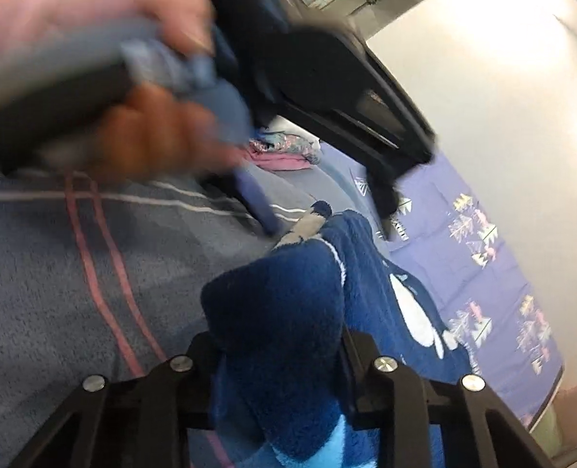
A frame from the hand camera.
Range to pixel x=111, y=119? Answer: 75mm
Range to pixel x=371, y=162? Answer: 126mm
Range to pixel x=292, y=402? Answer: 86mm
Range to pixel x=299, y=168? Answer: 623mm
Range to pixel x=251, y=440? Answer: 92mm
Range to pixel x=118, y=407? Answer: 60mm
